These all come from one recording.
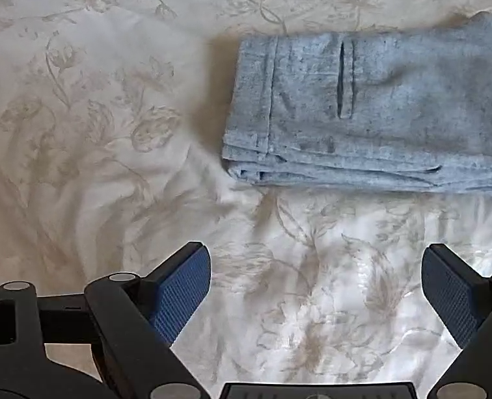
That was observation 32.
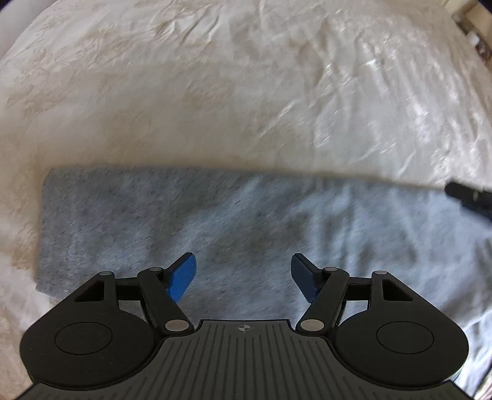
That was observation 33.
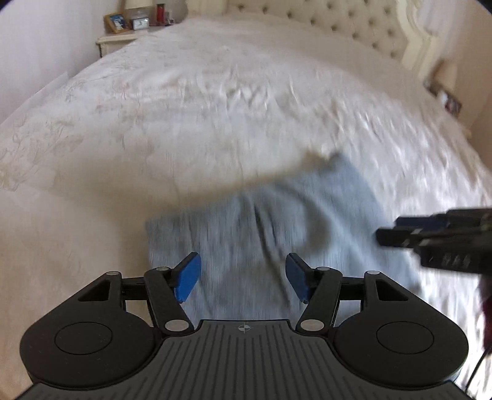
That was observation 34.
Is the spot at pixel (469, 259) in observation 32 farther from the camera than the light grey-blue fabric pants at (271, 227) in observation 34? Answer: yes
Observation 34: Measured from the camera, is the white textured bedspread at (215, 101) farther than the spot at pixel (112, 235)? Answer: yes
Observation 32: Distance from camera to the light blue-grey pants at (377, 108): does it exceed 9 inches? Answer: yes
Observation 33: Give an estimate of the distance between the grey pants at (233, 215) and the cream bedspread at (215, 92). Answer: approximately 4.9 inches
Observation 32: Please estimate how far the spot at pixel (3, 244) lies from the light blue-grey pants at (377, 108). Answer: approximately 15.3 inches
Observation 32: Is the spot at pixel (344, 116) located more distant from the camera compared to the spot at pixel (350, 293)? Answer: yes
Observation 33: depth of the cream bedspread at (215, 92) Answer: approximately 8.2 inches
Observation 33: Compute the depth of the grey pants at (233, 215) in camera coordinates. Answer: approximately 7.2 inches
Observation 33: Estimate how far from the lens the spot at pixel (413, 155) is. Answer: approximately 8.7 inches
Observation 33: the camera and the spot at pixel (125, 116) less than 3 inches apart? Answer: no
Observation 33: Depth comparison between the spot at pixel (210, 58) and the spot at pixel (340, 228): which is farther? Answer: the spot at pixel (210, 58)
